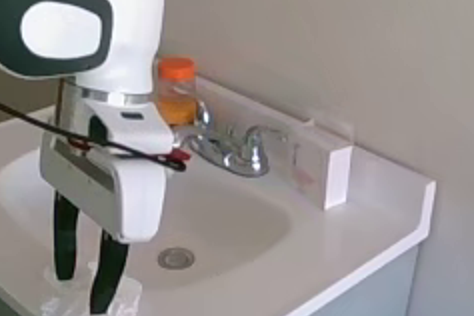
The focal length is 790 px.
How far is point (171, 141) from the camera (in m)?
0.714
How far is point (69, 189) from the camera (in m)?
0.788
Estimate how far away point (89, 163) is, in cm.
75.6
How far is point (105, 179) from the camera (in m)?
0.731
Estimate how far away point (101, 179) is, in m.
0.736
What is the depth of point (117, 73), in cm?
70.8
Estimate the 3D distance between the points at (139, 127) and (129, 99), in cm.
3.6
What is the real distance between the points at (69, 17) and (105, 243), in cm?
21.1
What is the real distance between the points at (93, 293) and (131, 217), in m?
0.113
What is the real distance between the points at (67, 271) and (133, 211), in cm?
18.2
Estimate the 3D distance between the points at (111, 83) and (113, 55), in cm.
2.5
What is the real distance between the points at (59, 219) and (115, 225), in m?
0.140
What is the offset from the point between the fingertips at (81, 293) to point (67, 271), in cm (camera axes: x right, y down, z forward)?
-2.1, -2.3, 2.6
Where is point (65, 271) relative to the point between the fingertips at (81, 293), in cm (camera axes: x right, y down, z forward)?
-2.3, -2.3, 2.5
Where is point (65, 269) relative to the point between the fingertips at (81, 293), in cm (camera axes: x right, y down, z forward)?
-2.2, -2.5, 2.4
